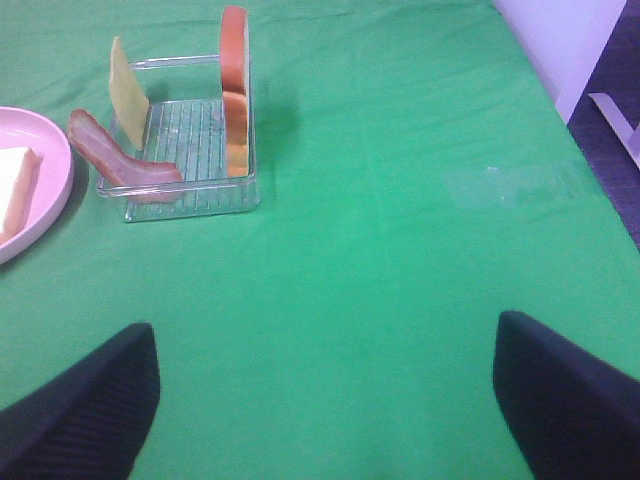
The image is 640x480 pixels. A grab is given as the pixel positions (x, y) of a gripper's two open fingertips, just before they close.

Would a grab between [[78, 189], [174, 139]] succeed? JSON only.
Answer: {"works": false, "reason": "slips"}

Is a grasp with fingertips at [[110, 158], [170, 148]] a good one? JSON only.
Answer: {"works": false, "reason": "finger_hits_object"}

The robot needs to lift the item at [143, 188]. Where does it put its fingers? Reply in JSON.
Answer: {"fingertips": [[156, 156], [162, 223]]}

